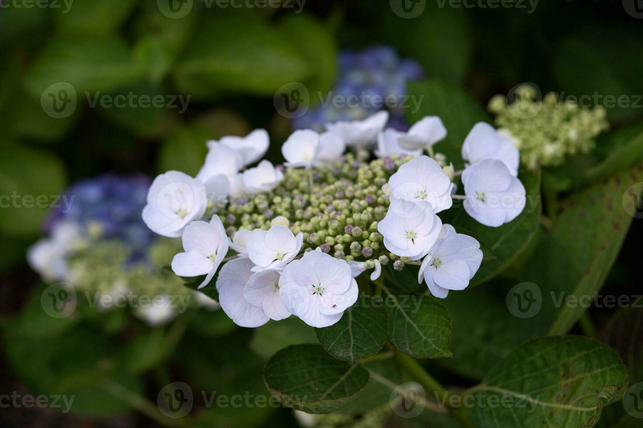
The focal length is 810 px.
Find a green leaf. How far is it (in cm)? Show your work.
Pixel: (238, 58)
Opposite edges: (179, 62), (299, 56)
Span in the image = √((299 - 179)² + (62 - 56)²) = 120 px
True span ≈ 10.6 cm
Depth = focal length × true span / span in the image = 810 × 10.6 / 120 = 71.5 cm
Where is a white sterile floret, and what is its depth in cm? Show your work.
Pixel: (317, 288)
Opposite edges: (280, 277), (356, 299)
Span in the image = √((356 - 280)² + (299 - 277)²) = 79 px
True span ≈ 3.5 cm
Depth = focal length × true span / span in the image = 810 × 3.5 / 79 = 35.9 cm
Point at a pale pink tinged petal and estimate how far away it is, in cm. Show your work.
Pixel: (191, 264)
Opposite edges: (172, 264), (213, 264)
Span in the image = 213 - 172 = 41 px
True span ≈ 1.9 cm
Depth = focal length × true span / span in the image = 810 × 1.9 / 41 = 37.5 cm
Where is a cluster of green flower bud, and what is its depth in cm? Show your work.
Pixel: (325, 207)
Opposite edges: (217, 213), (388, 203)
Span in the image = √((388 - 217)² + (213 - 203)²) = 171 px
True span ≈ 8.6 cm
Depth = focal length × true span / span in the image = 810 × 8.6 / 171 = 40.7 cm
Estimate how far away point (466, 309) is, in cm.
53.7
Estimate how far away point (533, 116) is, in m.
0.545
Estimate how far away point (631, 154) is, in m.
0.471
